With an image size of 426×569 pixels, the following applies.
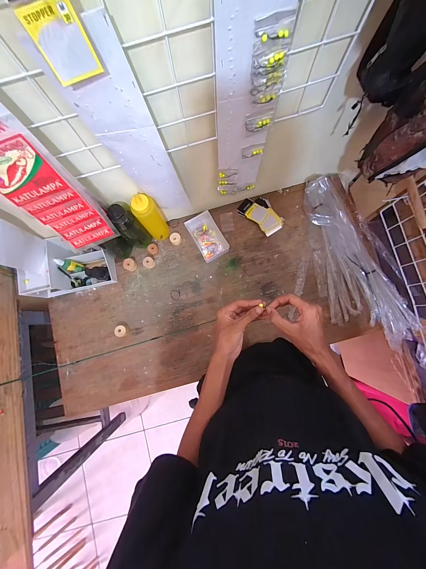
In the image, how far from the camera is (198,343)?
665 millimetres

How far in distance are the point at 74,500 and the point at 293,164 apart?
200.5 centimetres

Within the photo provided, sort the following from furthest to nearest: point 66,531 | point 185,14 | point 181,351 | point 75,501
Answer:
point 75,501 → point 66,531 → point 181,351 → point 185,14

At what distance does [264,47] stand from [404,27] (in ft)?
0.53

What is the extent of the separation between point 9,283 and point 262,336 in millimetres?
731

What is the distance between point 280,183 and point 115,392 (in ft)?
2.61

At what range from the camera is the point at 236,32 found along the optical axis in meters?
0.28

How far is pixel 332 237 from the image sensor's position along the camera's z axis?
657 millimetres

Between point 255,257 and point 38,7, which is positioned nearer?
point 38,7

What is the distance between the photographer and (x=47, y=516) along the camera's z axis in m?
1.21

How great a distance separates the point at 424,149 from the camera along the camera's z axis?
0.38 meters

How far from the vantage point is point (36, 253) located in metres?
0.59

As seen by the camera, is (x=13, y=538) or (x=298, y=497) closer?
(x=298, y=497)

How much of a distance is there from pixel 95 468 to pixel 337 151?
6.009ft

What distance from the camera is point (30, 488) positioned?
58.9 cm

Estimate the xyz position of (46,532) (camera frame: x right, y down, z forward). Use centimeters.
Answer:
(-85.0, 126.3, 115.1)

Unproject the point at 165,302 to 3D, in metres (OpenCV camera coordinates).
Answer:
(-0.146, 0.055, 0.684)

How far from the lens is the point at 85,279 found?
0.70 m

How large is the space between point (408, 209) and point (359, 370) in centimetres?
70.7

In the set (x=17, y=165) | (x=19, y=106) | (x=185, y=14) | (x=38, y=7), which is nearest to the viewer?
(x=38, y=7)

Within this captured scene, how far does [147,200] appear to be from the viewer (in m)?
0.54

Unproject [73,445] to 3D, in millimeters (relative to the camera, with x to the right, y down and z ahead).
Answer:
(-756, 873, 1225)

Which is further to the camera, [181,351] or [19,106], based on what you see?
[181,351]
